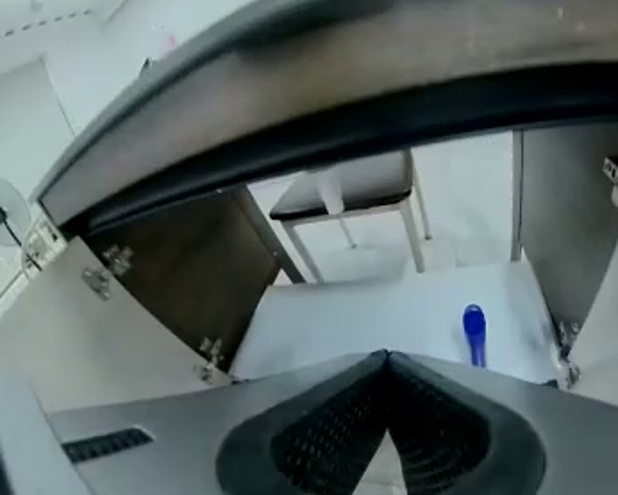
**Question:** Let me check the distance from point 422,263 to the white cabinet floor at pixel 358,308.
**Answer:** 0.212 meters.

**Question:** Let me check the distance from point 345,168 to point 256,317.
**Answer:** 0.483 meters.

**Question:** Let me check the distance from point 447,213 to point 295,209.
**Answer:** 0.769 meters.

**Question:** Let me check the distance from point 559,38 to point 474,65.
**Answer:** 0.049 meters.

**Question:** What depth would a depth sensor at the camera report for the white cabinet floor at pixel 358,308?
**Answer:** 0.612 meters.

**Question:** For this image, determine the depth of point 345,168.
**Answer:** 0.769 meters.

**Question:** the depth at point 447,213?
**Answer:** 1.090 meters.

**Question:** What depth does the camera see point 559,38 at?
**Answer:** 0.072 meters.

